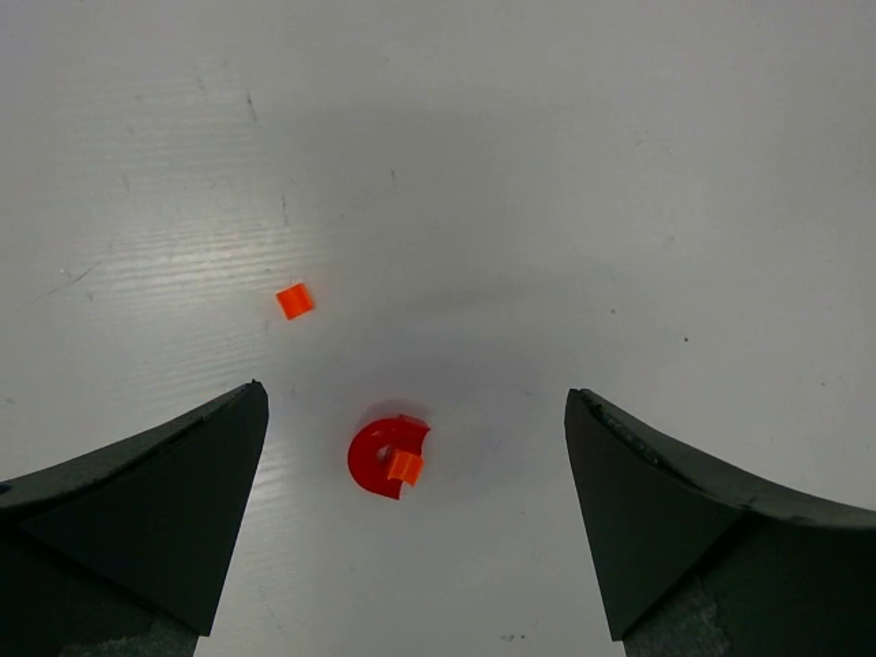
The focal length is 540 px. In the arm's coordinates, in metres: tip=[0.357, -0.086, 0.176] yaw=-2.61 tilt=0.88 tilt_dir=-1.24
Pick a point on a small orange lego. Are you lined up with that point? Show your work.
Small orange lego: at (296, 301)
Where the gripper would land if lowered straight down: (362, 354)
Gap right in the image ≈ -0.037 m
Gap up in the image ≈ 0.030 m
Image right, in the arm's axes = (cos(yaw), sin(yaw)) = (cos(-2.61), sin(-2.61)) = (-0.862, -0.507)
Image up, in the arm's axes = (-sin(yaw), cos(yaw)) = (0.507, -0.862)
Move = gap right · image right + gap up · image up = -0.037 · (-0.862, -0.507) + 0.030 · (0.507, -0.862) = (0.047, -0.007) m
Goal = tip + move = (0.357, -0.086) + (0.047, -0.007) = (0.404, -0.093) m
Distance to move = √(0.047² + (-0.007)²) = 0.048 m
Lined up (within 0.02 m)? 0.048 ≥ 0.02, so no
